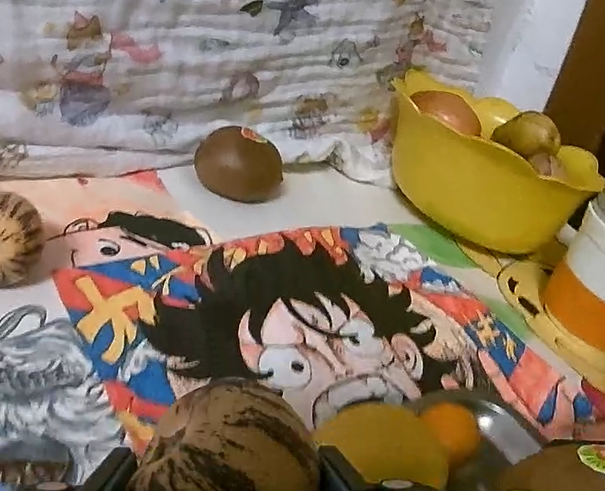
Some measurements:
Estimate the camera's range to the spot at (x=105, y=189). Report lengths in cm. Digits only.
38.0
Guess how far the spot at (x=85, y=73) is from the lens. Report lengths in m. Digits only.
0.340
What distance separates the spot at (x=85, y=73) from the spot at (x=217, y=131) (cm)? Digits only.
11.4
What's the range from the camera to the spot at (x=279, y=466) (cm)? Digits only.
11.9
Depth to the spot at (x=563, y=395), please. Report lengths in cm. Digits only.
32.6
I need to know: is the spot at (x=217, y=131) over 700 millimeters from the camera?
no
